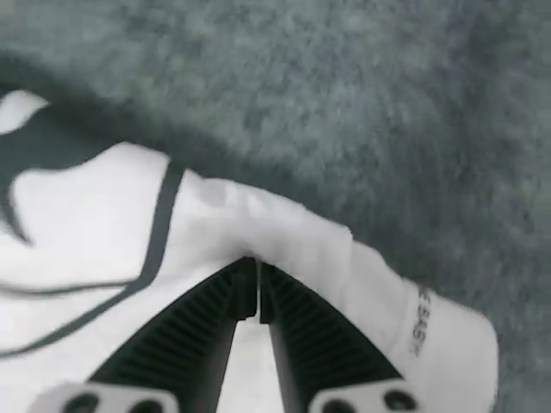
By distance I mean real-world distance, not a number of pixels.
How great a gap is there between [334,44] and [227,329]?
0.090 meters

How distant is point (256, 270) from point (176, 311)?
0.096 ft

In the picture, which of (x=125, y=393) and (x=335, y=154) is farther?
(x=335, y=154)

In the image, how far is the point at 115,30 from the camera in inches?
4.42

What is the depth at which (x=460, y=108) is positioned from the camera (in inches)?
4.95

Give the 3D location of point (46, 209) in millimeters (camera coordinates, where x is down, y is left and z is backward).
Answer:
(1, 69, -114)

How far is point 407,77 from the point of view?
0.123m

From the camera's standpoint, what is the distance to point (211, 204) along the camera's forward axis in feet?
0.383

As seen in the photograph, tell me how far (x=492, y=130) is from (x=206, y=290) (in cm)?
10.5

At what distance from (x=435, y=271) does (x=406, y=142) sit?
46 millimetres

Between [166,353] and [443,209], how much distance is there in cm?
9.7

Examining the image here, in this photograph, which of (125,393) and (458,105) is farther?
(458,105)

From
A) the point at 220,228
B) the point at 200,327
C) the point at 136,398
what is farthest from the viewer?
the point at 220,228

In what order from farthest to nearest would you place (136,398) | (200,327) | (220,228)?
1. (220,228)
2. (200,327)
3. (136,398)

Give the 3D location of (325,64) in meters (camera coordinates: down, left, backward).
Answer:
(-0.044, -0.013, -0.120)

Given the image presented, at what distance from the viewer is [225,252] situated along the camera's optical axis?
0.124 metres

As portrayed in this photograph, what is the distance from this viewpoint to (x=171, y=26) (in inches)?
4.47

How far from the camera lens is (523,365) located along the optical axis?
0.147 m

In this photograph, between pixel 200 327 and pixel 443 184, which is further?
pixel 443 184

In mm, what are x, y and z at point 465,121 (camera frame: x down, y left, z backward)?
(-28, -59, -127)

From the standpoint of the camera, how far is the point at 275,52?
11.8 cm

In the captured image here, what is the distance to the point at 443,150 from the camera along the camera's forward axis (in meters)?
0.128
